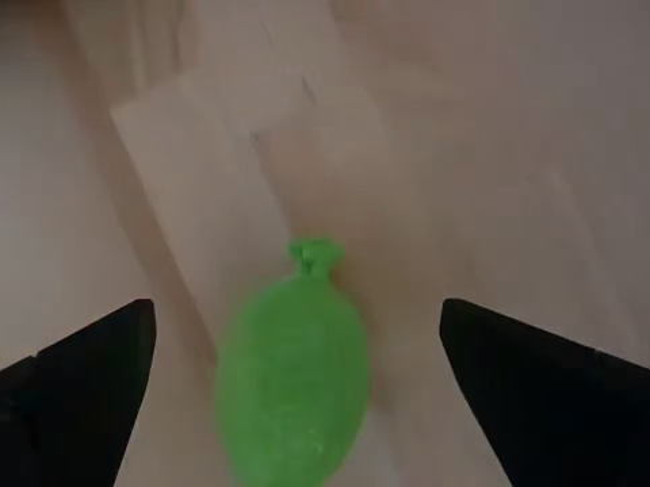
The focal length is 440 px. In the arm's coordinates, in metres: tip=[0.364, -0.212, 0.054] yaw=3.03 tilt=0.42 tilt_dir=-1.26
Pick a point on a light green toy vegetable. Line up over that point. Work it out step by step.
Light green toy vegetable: at (291, 372)
Spot straight below the gripper: (311, 309)
Offset right in the picture ≈ -0.006 m
Offset up in the picture ≈ -0.020 m
Picture right, in the arm's axes = (cos(yaw), sin(yaw)) = (cos(3.03), sin(3.03)) = (-0.994, 0.111)
Picture up, in the arm's axes = (-sin(yaw), cos(yaw)) = (-0.111, -0.994)
Move = offset right × picture right + offset up × picture up = -0.006 × (-0.994, 0.111) + (-0.020) × (-0.111, -0.994) = (0.008, 0.019) m
New position = tip + move = (0.364, -0.212) + (0.008, 0.019) = (0.372, -0.193) m
Distance to move = √(0.008² + 0.019²) = 0.021 m
Lined up already (within 0.02 m)? 0.021 ≥ 0.02, so no
